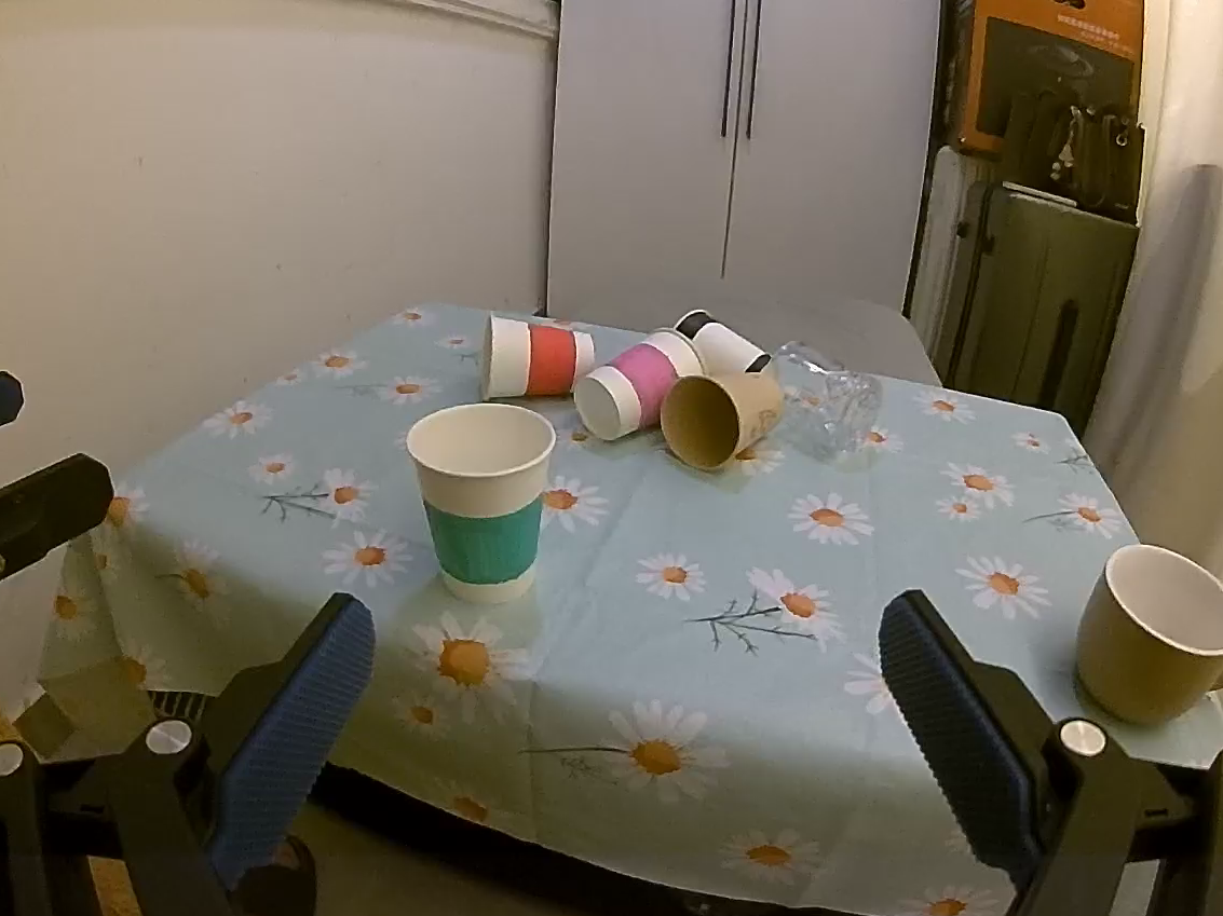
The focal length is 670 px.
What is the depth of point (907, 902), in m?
0.282
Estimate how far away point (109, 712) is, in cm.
42.4
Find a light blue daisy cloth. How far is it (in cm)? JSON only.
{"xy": [680, 712], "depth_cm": 28.8}
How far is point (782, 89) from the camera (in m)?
1.496
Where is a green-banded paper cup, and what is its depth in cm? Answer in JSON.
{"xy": [476, 503], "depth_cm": 30.7}
